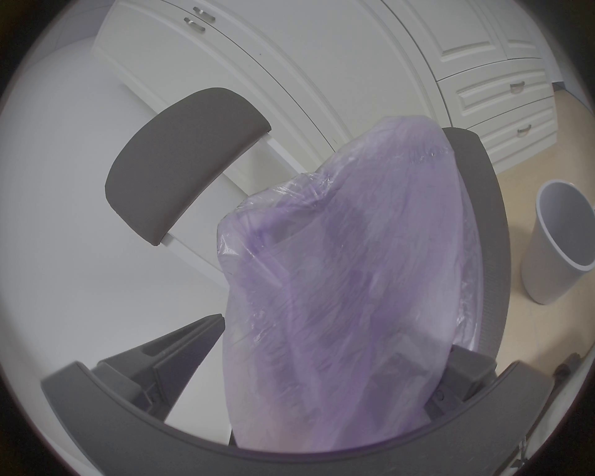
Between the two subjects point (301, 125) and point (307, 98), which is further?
point (301, 125)

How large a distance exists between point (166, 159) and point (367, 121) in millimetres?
529

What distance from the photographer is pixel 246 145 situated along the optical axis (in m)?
0.332

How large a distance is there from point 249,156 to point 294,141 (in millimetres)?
174

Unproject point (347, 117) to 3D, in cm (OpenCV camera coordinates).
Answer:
(14.9, -36.1, 39.8)

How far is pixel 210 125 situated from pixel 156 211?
21.0 centimetres

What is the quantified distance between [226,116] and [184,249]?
304 millimetres

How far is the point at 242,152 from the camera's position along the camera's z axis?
0.334 meters

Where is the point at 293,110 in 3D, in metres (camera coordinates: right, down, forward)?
(-0.010, -0.388, 0.404)

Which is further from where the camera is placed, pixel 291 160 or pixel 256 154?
pixel 256 154

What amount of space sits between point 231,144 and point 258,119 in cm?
10.2

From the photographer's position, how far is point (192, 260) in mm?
286

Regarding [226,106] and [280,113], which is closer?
[226,106]

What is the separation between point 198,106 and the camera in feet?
0.842

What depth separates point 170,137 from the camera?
234mm

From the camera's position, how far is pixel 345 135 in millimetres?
439

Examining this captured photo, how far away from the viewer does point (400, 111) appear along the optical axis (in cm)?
34.2

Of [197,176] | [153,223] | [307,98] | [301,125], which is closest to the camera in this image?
[153,223]

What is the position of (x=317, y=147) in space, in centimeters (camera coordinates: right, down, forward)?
(6.6, -30.1, 48.6)

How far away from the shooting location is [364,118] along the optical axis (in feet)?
1.270

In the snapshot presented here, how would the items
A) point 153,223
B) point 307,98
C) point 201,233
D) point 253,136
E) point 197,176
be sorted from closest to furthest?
point 153,223
point 197,176
point 253,136
point 307,98
point 201,233

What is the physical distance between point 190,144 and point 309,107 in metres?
0.348

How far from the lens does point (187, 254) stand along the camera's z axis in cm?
28.4
